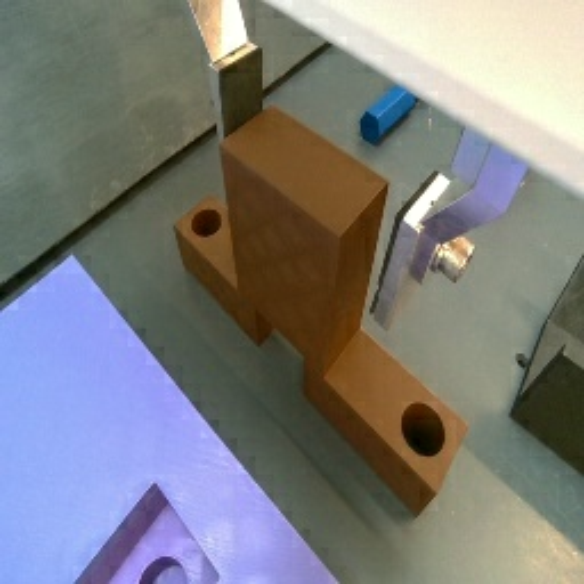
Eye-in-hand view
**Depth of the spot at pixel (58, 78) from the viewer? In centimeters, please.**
24.6 cm

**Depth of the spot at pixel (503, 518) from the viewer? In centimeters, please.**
16.8 cm

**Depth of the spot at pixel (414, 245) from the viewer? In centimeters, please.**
11.4 cm

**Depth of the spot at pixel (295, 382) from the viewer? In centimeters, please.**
20.3 cm

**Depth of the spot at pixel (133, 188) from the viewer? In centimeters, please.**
28.5 cm

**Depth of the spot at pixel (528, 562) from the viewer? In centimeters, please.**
16.0 cm

